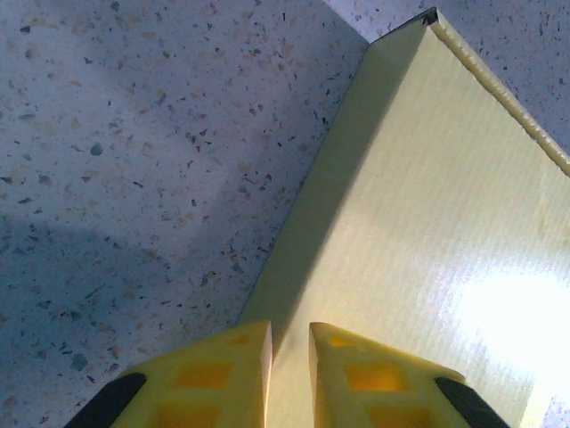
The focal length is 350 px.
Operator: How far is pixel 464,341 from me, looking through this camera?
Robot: around 133 mm
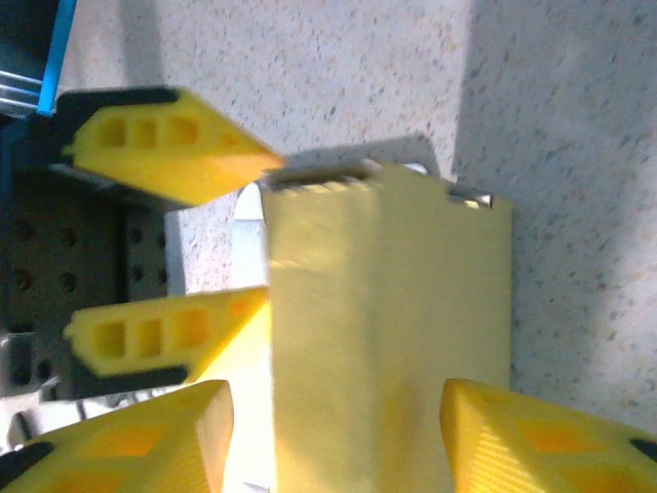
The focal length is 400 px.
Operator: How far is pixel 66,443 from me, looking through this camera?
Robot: around 64 mm
